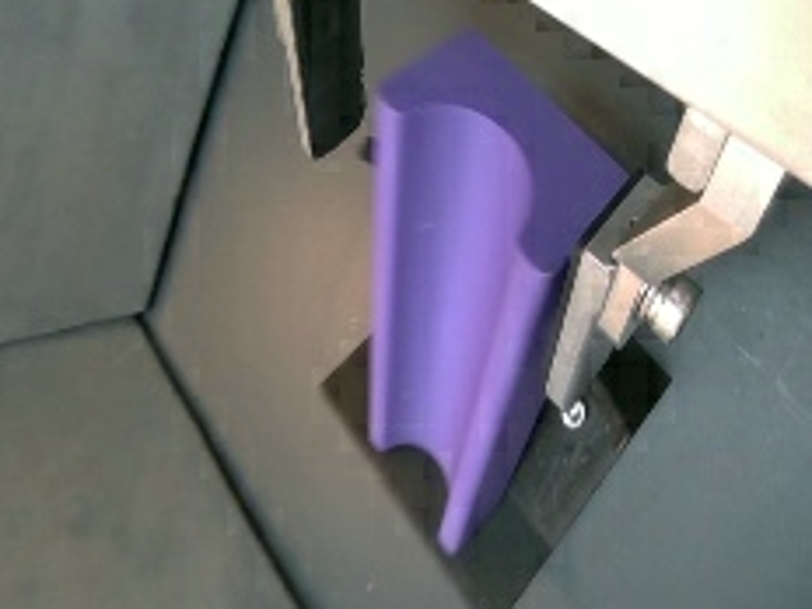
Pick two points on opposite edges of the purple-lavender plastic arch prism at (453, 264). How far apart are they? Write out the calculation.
True size ≈ 14.9 cm
Opposite edges: (386, 446), (523, 76)
Size in pixels = sqrt((523 - 386)^2 + (446 - 76)^2) = 395 px
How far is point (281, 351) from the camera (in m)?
0.341
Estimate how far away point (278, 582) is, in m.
0.346
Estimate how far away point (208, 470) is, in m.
0.375
